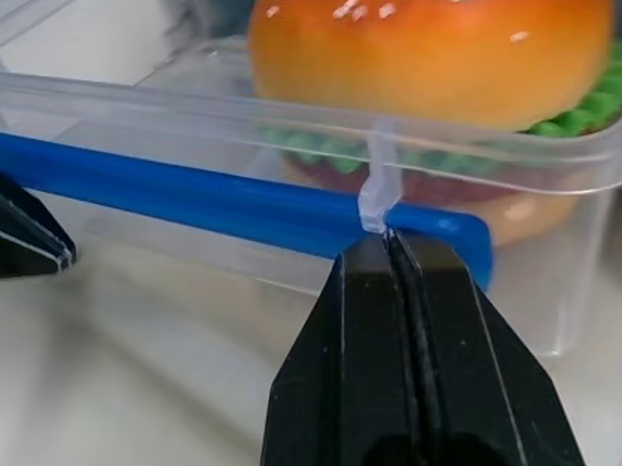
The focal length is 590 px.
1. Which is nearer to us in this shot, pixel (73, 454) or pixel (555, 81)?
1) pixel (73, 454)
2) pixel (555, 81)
2
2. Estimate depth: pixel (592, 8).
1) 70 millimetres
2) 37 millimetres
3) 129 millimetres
3
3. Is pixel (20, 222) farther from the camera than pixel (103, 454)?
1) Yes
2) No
2
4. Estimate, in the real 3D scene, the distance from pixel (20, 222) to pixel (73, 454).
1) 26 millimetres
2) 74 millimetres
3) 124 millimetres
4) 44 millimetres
2
